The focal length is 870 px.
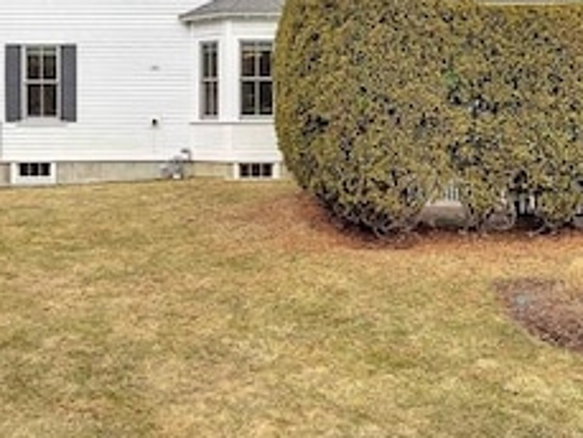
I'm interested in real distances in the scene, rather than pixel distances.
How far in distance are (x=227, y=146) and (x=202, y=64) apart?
6.02ft

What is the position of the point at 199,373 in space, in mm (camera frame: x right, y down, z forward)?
(-520, 938, 5877)

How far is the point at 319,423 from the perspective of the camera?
16.0 feet

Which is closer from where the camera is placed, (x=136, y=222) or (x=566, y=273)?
(x=566, y=273)

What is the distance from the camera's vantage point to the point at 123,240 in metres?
10.5

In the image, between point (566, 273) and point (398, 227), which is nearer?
point (566, 273)

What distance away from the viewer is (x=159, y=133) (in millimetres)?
18481

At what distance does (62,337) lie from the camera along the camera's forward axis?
22.8 ft

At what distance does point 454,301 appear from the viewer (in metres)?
6.97

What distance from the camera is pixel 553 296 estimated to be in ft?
22.1

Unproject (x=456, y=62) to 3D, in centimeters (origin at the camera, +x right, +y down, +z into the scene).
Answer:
(164, -156, 854)

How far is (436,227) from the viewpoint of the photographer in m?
9.67

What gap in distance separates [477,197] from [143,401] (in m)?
4.42

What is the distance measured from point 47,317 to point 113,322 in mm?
611

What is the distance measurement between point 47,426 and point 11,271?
170 inches

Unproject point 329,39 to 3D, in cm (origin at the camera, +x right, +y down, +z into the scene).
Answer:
(39, -180, 879)

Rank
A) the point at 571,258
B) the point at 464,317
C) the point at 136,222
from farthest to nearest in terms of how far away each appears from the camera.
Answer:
the point at 136,222
the point at 571,258
the point at 464,317

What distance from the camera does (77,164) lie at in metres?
18.9

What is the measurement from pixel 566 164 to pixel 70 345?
4823 mm

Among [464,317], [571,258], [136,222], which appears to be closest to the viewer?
[464,317]

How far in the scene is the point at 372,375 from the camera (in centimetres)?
553

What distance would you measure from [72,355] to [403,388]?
2.40m
